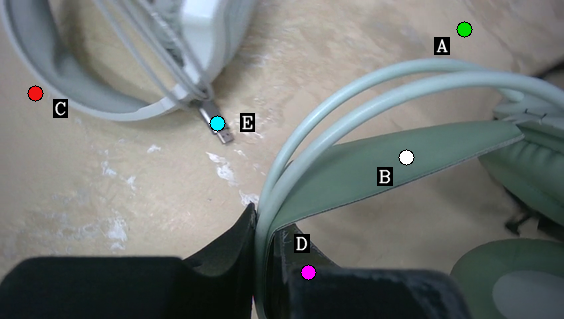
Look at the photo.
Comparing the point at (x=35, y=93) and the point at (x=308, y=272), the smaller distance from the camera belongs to the point at (x=308, y=272).
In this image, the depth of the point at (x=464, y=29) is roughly 28.7 cm.
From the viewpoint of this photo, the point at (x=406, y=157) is 11.2 cm away.
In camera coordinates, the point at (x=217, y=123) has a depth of 26.7 cm.
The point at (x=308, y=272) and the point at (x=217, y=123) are 24.7 cm apart.
